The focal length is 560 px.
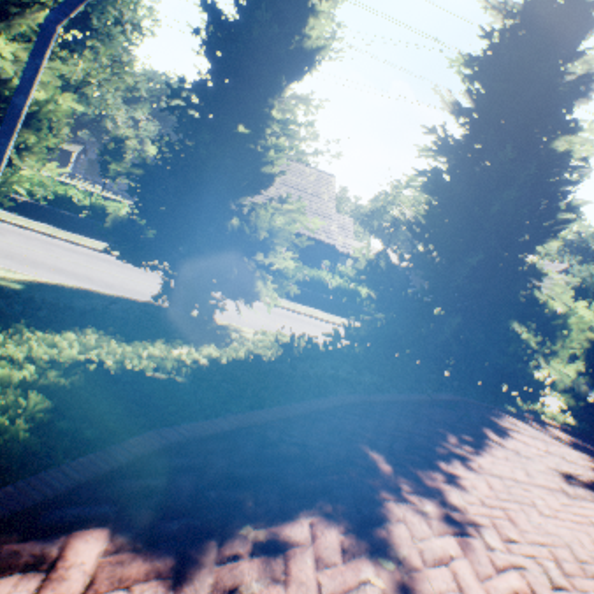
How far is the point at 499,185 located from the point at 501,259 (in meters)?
1.51

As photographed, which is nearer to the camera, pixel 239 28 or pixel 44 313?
pixel 44 313

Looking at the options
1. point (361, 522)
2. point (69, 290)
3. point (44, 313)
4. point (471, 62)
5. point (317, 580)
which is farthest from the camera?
point (471, 62)

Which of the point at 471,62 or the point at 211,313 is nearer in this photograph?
the point at 211,313

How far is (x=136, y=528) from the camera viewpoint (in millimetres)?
3074

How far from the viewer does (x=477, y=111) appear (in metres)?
11.5

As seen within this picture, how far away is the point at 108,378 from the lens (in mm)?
5158

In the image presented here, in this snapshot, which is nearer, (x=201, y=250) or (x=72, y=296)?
(x=72, y=296)

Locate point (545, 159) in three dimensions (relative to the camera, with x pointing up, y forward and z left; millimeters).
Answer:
(2765, 10618, -4975)

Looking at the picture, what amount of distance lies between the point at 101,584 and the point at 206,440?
163 cm

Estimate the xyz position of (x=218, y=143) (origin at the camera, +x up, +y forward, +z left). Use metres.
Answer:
(2.65, 9.31, 1.31)

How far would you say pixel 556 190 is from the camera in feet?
35.0

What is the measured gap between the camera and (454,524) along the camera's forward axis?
165 inches

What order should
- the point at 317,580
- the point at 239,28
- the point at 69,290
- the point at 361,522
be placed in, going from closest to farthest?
1. the point at 317,580
2. the point at 361,522
3. the point at 239,28
4. the point at 69,290

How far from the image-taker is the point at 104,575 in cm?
270

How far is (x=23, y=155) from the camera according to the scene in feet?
33.4

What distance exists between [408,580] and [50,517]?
1.87m

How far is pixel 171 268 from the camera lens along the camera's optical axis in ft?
36.1

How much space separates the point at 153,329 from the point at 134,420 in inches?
178

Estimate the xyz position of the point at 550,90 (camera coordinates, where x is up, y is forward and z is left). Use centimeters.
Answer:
(410, 1033, -507)

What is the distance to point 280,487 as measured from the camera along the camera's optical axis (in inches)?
154

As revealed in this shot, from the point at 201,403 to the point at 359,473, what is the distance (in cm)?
161

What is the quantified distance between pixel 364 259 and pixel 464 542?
8.94m
